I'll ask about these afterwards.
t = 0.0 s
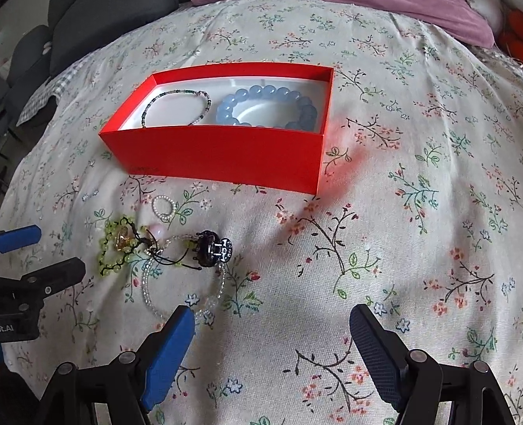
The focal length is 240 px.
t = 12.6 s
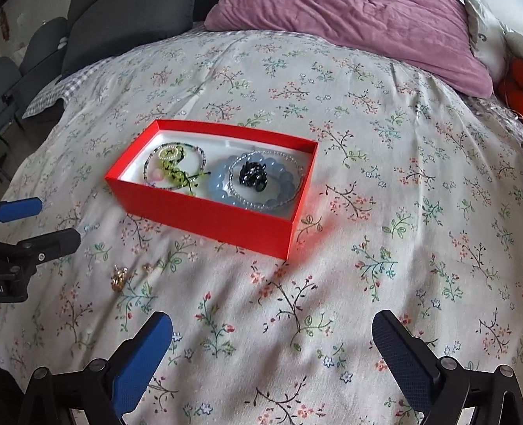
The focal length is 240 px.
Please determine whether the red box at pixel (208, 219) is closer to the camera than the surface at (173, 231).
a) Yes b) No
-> a
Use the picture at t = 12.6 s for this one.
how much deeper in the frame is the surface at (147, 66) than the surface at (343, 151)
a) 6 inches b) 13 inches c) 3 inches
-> a
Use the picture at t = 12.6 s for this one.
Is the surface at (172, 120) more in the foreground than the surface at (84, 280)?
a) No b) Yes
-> a
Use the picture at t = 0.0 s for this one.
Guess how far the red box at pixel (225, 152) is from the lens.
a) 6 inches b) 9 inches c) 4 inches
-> a
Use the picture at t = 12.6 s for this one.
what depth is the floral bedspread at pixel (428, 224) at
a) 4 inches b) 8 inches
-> b
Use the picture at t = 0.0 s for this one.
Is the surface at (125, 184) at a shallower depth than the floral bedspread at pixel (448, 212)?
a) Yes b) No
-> b
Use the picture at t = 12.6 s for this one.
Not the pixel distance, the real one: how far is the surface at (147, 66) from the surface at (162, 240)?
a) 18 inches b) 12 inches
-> a
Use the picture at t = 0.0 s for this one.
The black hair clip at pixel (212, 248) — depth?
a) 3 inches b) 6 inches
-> b
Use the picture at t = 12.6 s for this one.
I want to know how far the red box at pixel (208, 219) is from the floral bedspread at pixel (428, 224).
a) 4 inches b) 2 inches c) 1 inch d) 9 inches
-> d
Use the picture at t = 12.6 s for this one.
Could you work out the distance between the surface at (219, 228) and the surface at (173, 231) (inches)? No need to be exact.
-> 2 inches
